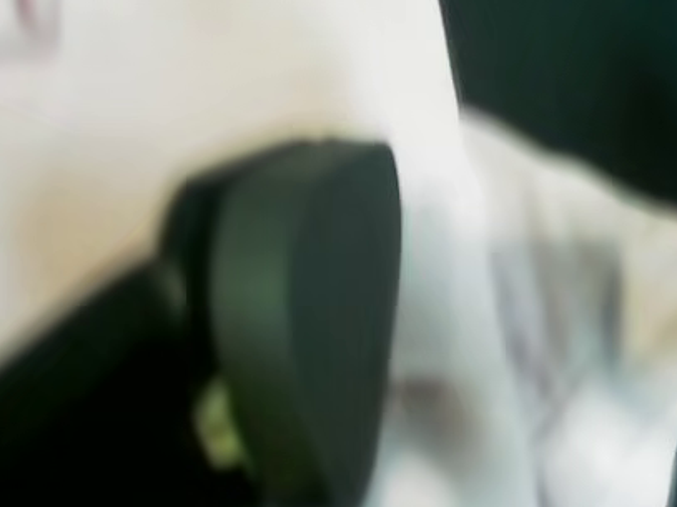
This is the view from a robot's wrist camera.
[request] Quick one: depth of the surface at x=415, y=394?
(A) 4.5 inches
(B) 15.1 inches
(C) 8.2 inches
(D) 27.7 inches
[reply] C
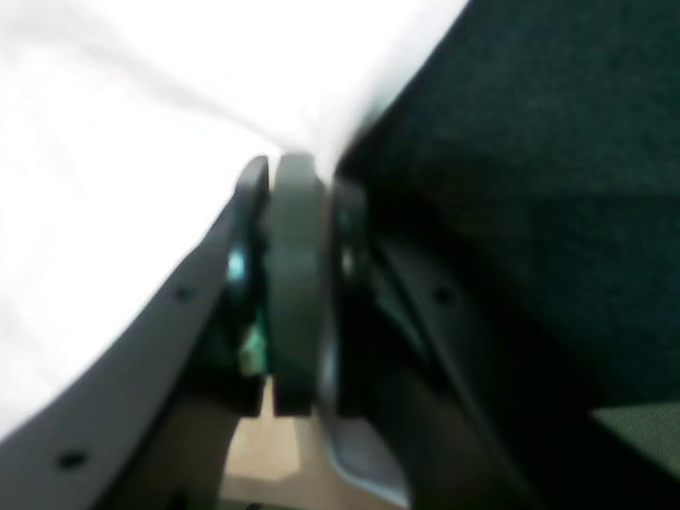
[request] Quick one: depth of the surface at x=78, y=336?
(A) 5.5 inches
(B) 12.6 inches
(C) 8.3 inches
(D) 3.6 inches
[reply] A
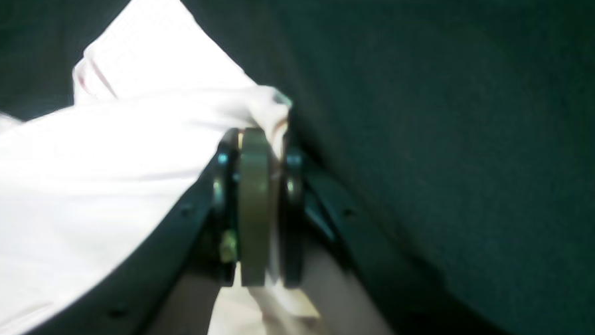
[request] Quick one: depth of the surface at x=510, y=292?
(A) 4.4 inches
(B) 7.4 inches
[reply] B
